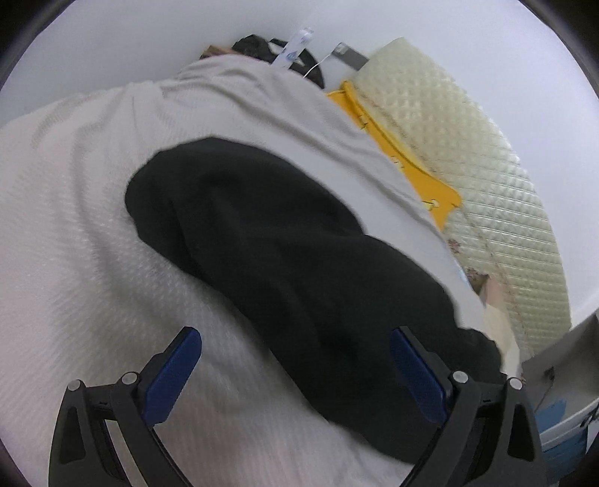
(1) how far is the surface at column 266, row 132 from the surface at column 194, row 415 in real life
(Unit: cm)
Solution: Roughly 35.9 cm.
(2) Distance of the surface at column 194, row 415 from camera < 21 cm?
Solution: Yes.
(3) What is the range offset of the surface at column 381, row 216 behind the surface at column 266, row 132? (Unit: cm)
Solution: Roughly 7.6 cm.
(4) Which one is less deep in the scene, the surface at column 325, row 451 or the surface at column 282, row 84?
Solution: The surface at column 325, row 451.
